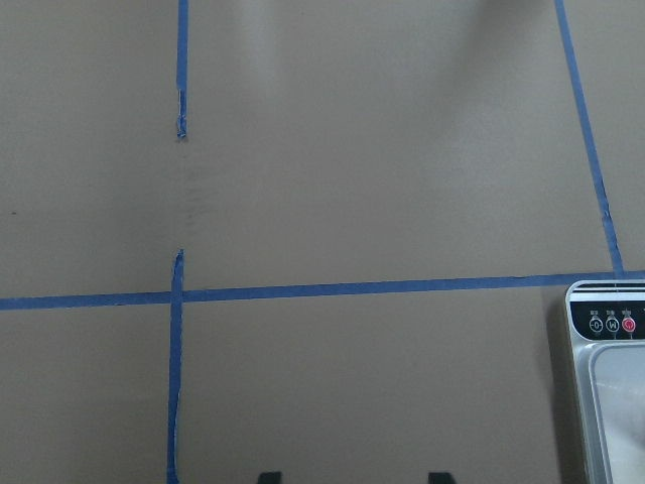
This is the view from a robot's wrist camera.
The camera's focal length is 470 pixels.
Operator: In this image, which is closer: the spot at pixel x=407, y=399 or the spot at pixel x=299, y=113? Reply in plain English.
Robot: The spot at pixel x=407, y=399 is closest.
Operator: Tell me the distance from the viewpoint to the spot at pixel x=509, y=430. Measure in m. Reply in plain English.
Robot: Close to 0.392 m.
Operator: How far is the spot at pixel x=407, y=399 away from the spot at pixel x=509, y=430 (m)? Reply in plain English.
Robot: About 0.089 m.
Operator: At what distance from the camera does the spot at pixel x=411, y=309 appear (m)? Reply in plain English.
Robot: It's roughly 0.413 m from the lens.
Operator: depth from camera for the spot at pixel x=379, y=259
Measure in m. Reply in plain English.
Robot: 0.422 m, roughly.
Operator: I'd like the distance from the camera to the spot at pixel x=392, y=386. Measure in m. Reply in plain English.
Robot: About 0.396 m.
